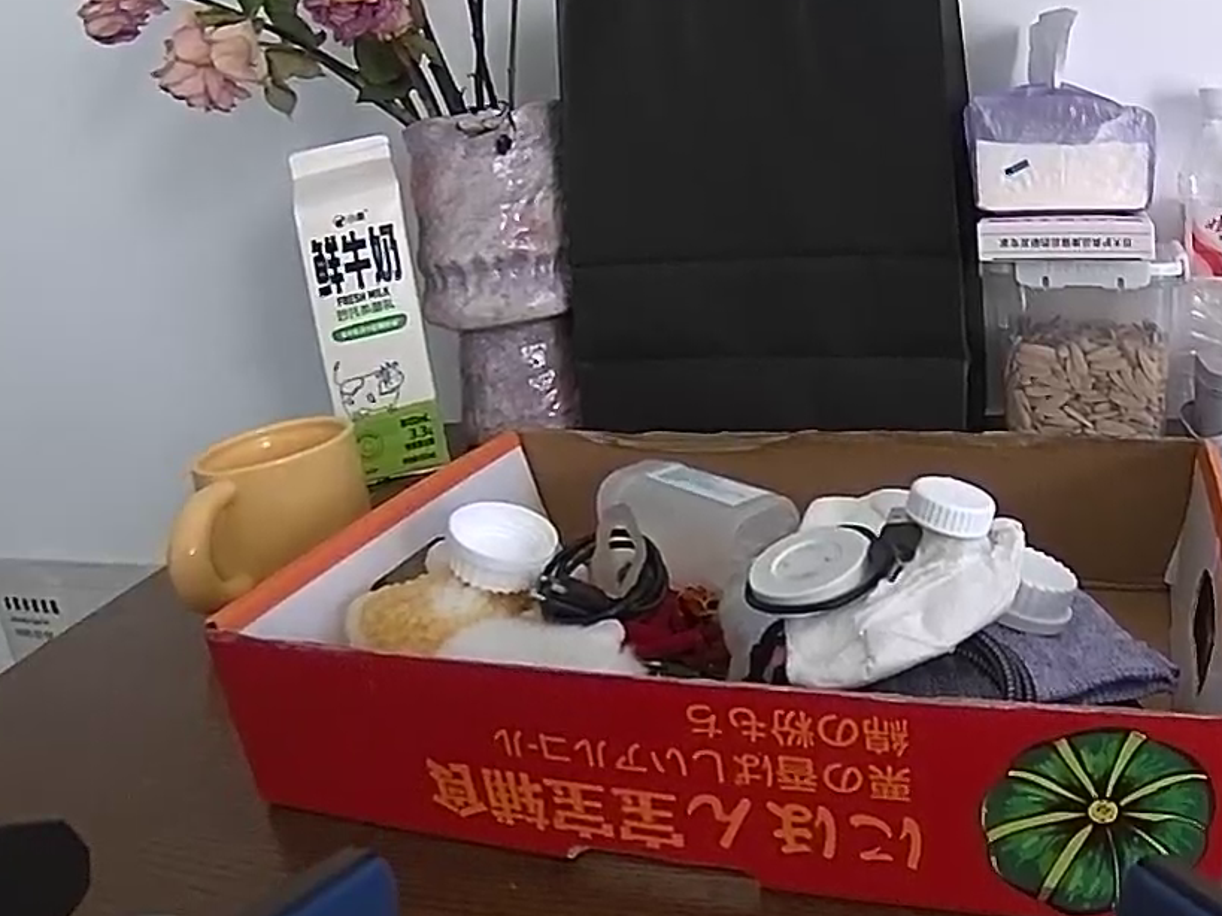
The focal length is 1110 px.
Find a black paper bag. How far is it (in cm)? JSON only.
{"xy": [761, 106], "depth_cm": 61.6}
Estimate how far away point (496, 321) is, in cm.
71.4
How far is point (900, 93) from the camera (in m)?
0.582
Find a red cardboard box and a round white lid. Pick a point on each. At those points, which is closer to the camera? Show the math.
Red cardboard box: pixel (894, 800), depth: about 28.2 cm
Round white lid: pixel (497, 543), depth: about 39.4 cm
Comparison: 28.2 < 39.4
Closer to the camera: red cardboard box
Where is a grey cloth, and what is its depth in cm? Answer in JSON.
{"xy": [1094, 658], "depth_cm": 33.9}
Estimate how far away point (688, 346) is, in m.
0.691
